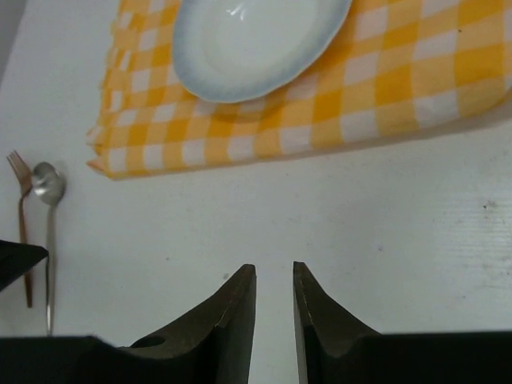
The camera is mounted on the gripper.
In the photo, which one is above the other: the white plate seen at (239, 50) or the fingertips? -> The white plate seen at (239, 50) appears above the fingertips in the photo.
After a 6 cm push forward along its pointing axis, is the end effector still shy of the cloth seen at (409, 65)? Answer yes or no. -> Yes
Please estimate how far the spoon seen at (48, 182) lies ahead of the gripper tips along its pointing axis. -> Around 234 mm to go.
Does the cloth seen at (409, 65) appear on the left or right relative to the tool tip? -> Confirmed: right.
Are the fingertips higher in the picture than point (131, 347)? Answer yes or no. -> Yes.
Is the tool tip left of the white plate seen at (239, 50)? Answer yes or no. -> No
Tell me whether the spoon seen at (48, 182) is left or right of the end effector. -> I'd say left.
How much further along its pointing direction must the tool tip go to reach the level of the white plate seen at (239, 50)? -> About 252 mm along the axis.
